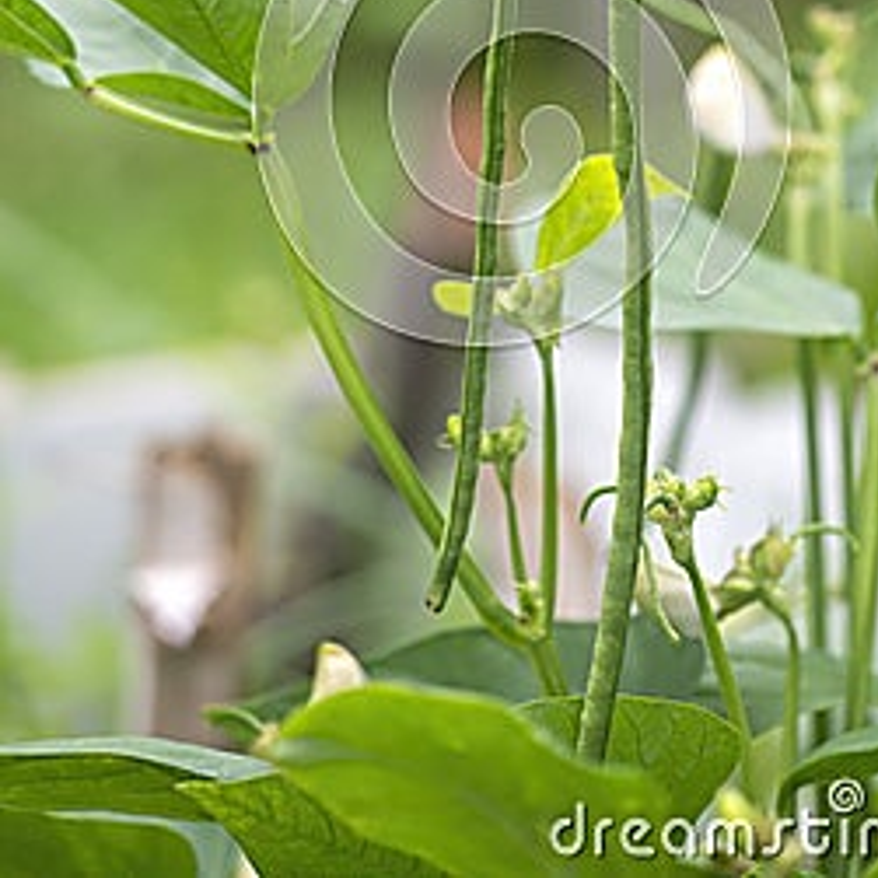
Prompt: The small white flower at (732, 106) width (cm)? Roughly is fine.
Response: 2 cm

Prompt: I'd like to know the width of the wooden post. Report lengths in cm. Roughly is fine.
Response: 5 cm

Prompt: For the log: distance between the small white flower at (732, 106) and the green long bean pod at (624, 57)?
1) 8 cm
2) 16 cm
Response: 2

Prompt: What is the depth value of the wooden post?
1) 303 cm
2) 659 cm
3) 139 cm
4) 1435 cm
Response: 3

Prompt: Give the depth of the green long bean pod at (624, 57) relative to the camera.
1) 76 cm
2) 44 cm
Response: 1

